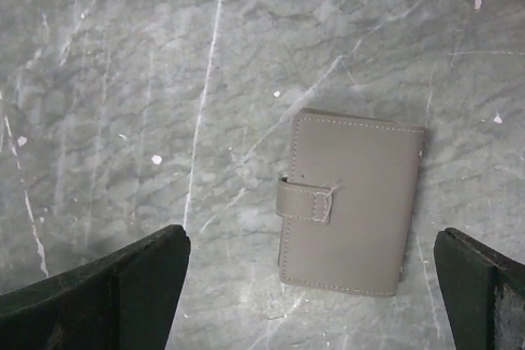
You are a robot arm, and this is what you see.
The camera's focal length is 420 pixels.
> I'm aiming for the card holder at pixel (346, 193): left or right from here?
right
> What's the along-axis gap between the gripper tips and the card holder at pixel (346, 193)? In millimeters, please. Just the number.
69
